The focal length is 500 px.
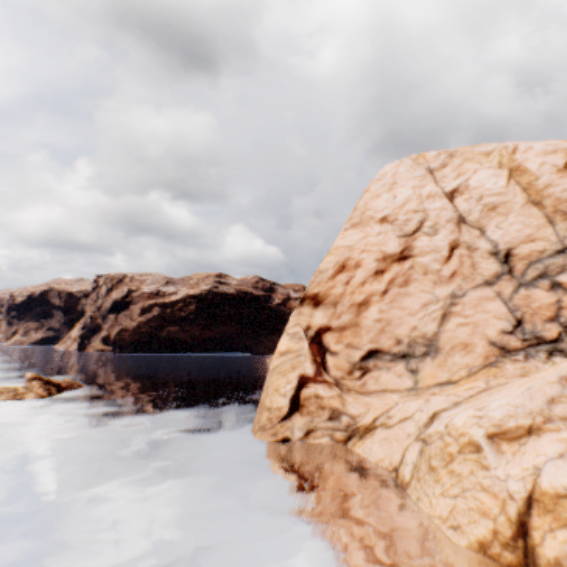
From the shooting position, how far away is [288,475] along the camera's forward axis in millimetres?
30175

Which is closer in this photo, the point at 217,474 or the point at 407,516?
the point at 407,516

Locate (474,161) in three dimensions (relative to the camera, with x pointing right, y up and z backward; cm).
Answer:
(2063, 1322, -5133)

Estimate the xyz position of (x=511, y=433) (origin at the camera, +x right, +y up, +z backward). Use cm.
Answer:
(1054, -682, -2282)

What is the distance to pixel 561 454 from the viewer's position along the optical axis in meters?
20.5

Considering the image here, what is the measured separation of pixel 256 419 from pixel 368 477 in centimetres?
1313

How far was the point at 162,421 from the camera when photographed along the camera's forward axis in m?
43.6

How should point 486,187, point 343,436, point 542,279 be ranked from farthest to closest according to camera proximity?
point 486,187, point 542,279, point 343,436

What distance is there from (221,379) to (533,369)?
3989 cm

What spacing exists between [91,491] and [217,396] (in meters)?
27.2

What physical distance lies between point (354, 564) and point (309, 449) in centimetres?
1539

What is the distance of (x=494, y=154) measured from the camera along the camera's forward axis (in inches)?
1950

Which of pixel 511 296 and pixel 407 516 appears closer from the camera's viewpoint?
pixel 407 516

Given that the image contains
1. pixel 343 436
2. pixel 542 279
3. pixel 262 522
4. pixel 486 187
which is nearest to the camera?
pixel 262 522

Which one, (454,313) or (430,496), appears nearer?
(430,496)

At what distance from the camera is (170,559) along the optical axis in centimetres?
2069

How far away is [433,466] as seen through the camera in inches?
1024

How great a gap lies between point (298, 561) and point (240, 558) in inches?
89.9

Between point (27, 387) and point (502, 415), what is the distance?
162 feet

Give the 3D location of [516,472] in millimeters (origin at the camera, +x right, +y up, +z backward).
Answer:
(9850, -7866, -21012)

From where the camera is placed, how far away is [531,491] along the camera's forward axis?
20058 millimetres

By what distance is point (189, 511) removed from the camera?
2530 cm

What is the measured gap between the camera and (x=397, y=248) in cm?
5013
